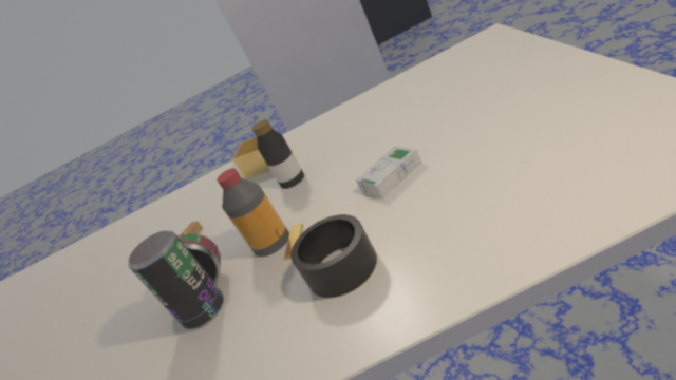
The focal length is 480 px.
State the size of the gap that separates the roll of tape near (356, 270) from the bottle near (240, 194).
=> 7.9 centimetres
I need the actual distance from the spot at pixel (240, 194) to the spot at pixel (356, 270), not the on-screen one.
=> 19.9 centimetres
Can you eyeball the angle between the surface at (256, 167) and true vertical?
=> 0 degrees
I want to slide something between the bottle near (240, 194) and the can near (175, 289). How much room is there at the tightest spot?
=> 7.2 centimetres
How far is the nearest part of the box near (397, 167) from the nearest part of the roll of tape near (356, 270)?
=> 8.4 centimetres
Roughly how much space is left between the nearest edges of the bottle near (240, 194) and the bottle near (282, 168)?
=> 10.7 centimetres
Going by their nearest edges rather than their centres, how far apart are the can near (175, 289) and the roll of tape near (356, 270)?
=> 12.3 centimetres
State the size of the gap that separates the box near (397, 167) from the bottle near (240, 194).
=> 12.3 centimetres
